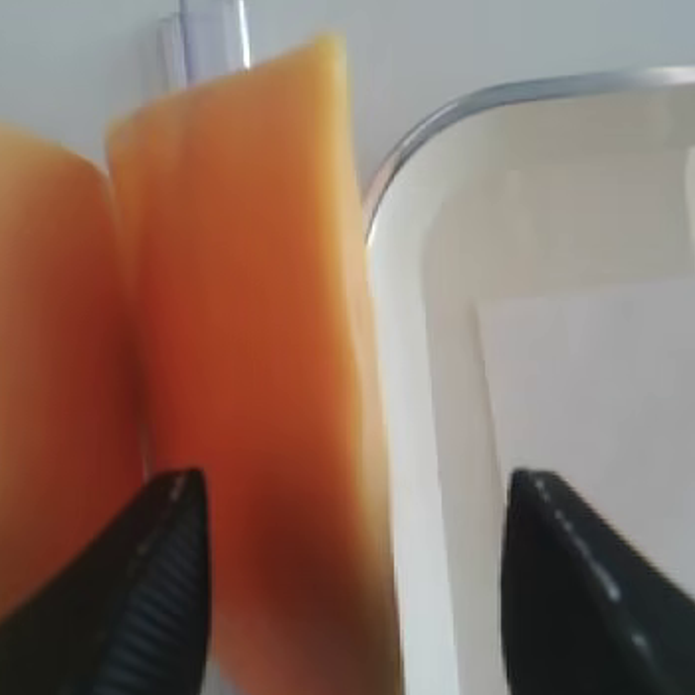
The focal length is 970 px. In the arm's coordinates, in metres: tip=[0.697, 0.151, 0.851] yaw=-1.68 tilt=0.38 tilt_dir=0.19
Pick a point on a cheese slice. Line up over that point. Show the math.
Cheese slice: pixel (234, 169)
Spot straight below the gripper: (357, 508)
Gap right in the image ≈ -0.014 m
Gap up in the image ≈ 0.042 m
Image right, in the arm's axes = (cos(yaw), sin(yaw)) = (cos(-1.68), sin(-1.68)) = (-0.109, -0.994)
Image up, in the arm's axes = (-sin(yaw), cos(yaw)) = (0.994, -0.109)
Move = gap right × image right + gap up × image up = -0.014 × (-0.109, -0.994) + 0.042 × (0.994, -0.109) = (0.043, 0.009) m
New position = tip + move = (0.697, 0.151) + (0.043, 0.009) = (0.740, 0.160) m
Distance to move = √(0.043² + 0.009²) = 0.044 m
Lined up before moving (within 0.02 m)? 0.044 ≥ 0.02, so no
